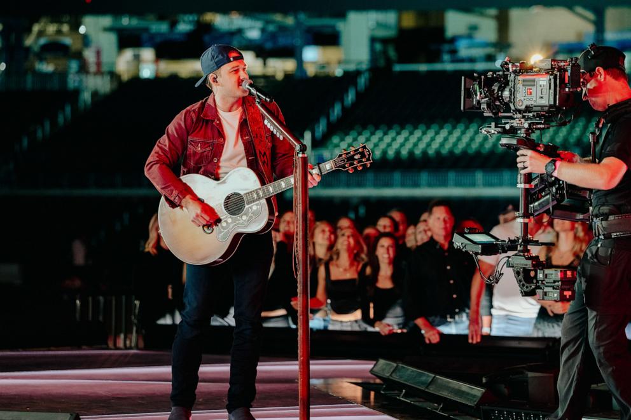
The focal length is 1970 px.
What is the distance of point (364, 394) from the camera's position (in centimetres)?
1102

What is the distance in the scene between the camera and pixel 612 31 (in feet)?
171

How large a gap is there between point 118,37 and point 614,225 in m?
52.3

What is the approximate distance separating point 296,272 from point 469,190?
98.5 ft

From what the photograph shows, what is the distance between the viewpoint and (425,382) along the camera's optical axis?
10422mm

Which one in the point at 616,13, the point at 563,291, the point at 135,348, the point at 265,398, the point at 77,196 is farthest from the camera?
the point at 616,13

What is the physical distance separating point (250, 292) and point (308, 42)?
2014 inches

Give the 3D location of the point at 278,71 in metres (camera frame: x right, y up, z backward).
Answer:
(-0.99, 3.68, -52.34)

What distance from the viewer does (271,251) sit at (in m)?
8.64

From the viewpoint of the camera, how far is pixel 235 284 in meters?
8.59

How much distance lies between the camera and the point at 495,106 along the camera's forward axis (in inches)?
328

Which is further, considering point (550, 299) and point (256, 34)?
point (256, 34)

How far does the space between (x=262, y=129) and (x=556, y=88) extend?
141cm

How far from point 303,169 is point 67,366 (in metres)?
5.46

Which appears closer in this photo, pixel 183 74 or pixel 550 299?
pixel 550 299

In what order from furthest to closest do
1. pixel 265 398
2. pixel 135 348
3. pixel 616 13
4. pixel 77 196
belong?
pixel 616 13
pixel 77 196
pixel 135 348
pixel 265 398

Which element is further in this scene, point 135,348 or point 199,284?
point 135,348

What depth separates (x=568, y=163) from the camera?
7840 millimetres

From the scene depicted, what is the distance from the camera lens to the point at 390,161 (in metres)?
41.9

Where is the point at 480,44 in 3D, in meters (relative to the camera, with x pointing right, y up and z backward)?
(4.57, 4.60, -54.62)

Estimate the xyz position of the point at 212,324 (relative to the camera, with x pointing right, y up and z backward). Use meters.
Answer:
(-0.76, -0.85, -14.59)

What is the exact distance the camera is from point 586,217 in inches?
332

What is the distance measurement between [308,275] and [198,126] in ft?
4.46
